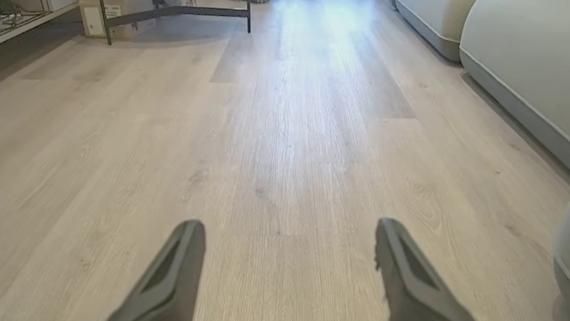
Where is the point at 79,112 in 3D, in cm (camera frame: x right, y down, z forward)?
(-67.7, -15.8, 143.0)

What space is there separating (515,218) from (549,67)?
1.507 feet

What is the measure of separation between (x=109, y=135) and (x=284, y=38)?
3.976 feet

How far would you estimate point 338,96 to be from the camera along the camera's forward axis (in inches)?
60.88

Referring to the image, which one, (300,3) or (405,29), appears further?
(300,3)

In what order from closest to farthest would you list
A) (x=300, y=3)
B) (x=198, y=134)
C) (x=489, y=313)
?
(x=489, y=313)
(x=198, y=134)
(x=300, y=3)

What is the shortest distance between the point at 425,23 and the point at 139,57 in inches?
53.59

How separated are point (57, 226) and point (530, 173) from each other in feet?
3.747

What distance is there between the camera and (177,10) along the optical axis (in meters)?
2.326

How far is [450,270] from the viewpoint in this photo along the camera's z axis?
0.776 m

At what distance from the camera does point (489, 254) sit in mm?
825

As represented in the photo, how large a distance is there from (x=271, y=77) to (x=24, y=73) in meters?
1.002

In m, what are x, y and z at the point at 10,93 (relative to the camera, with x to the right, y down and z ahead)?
(-0.996, -0.244, 1.581)

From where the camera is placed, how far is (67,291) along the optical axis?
2.474 feet

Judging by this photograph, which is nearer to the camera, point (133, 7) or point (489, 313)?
point (489, 313)

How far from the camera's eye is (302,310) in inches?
27.87

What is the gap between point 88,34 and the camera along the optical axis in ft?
7.128

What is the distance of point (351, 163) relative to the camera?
1141 mm

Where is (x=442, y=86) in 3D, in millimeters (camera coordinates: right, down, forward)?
(608, -288, 1640)

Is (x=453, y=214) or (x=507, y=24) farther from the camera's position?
(x=507, y=24)

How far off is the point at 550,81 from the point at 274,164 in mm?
760

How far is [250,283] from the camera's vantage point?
2.506 feet

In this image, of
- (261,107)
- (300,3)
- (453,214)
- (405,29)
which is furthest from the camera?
(300,3)
